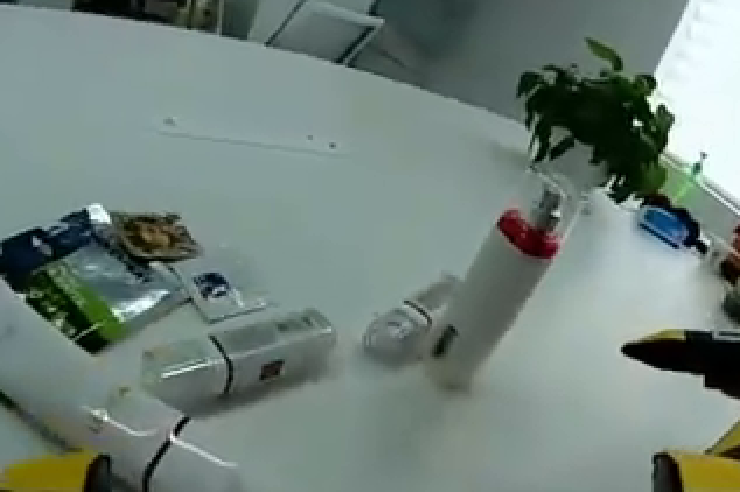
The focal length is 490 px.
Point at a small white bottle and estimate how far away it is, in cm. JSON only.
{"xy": [521, 246], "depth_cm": 29.7}
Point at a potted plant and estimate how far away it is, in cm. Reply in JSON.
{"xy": [598, 122], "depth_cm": 91.2}
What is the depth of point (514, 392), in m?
0.37
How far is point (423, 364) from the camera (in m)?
0.36
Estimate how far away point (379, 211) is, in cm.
55.7
